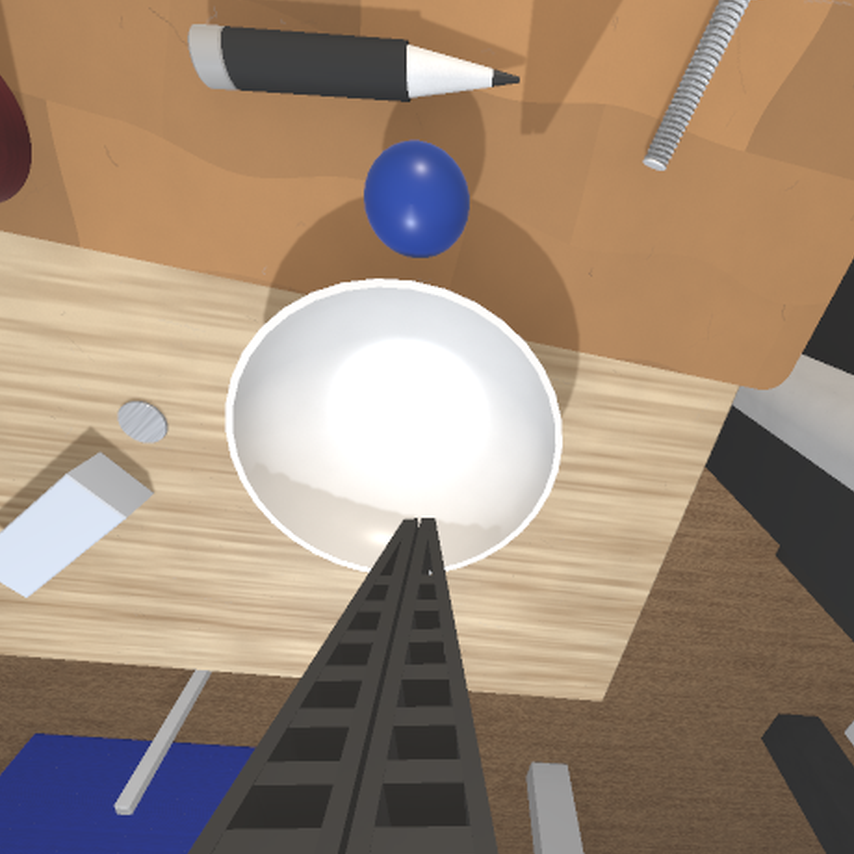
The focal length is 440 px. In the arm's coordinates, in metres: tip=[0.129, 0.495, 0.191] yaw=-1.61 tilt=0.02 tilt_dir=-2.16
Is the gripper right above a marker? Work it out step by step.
Marker: at (329, 65)
Where the gripper would land: (444, 374)
Error right in the picture ~ -0.033 m
Error up in the picture ~ 0.117 m
Picture right, in the arm's axes = (cos(yaw), sin(yaw)) = (cos(-1.61), sin(-1.61)) = (-0.039, -0.999)
Picture up, in the arm's axes = (-sin(yaw), cos(yaw)) = (0.999, -0.039)
Move = error right * picture right + error up * picture up = -0.033 * (-0.039, -0.999) + 0.117 * (0.999, -0.039) = (0.118, 0.028) m
Target = tip + move = (0.129, 0.495) + (0.118, 0.028) = (0.247, 0.523) m
Distance to move = sqrt(0.118**2 + 0.028**2) = 0.121 m
Lined up (within 0.02 m)? 0.121 >= 0.02, so no
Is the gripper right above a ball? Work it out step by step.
Ball: at (416, 199)
Where the gripper would land: (444, 374)
Error right in the picture ~ -0.004 m
Error up in the picture ~ 0.075 m
Picture right, in the arm's axes = (cos(yaw), sin(yaw)) = (cos(-1.61), sin(-1.61)) = (-0.039, -0.999)
Picture up, in the arm's axes = (-sin(yaw), cos(yaw)) = (0.999, -0.039)
Move = error right * picture right + error up * picture up = -0.004 * (-0.039, -0.999) + 0.075 * (0.999, -0.039) = (0.075, 0.001) m
Target = tip + move = (0.129, 0.495) + (0.075, 0.001) = (0.204, 0.496) m
Distance to move = sqrt(0.075**2 + 0.001**2) = 0.075 m
Lined up (within 0.02 m)? 0.075 >= 0.02, so no
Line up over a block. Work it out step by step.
Block: at (62, 524)
Where the gripper would land: (444, 374)
Error right in the picture ~ -0.198 m
Error up in the picture ~ -0.069 m
Picture right, in the arm's axes = (cos(yaw), sin(yaw)) = (cos(-1.61), sin(-1.61)) = (-0.039, -0.999)
Picture up, in the arm's axes = (-sin(yaw), cos(yaw)) = (0.999, -0.039)
Move = error right * picture right + error up * picture up = -0.198 * (-0.039, -0.999) + (-0.069) * (0.999, -0.039) = (-0.061, 0.200) m
Target = tip + move = (0.129, 0.495) + (-0.061, 0.200) = (0.068, 0.695) m
Distance to move = sqrt((-0.061)**2 + 0.200**2) = 0.209 m
Lined up before the move (within 0.02 m)? 0.209 >= 0.02, so no
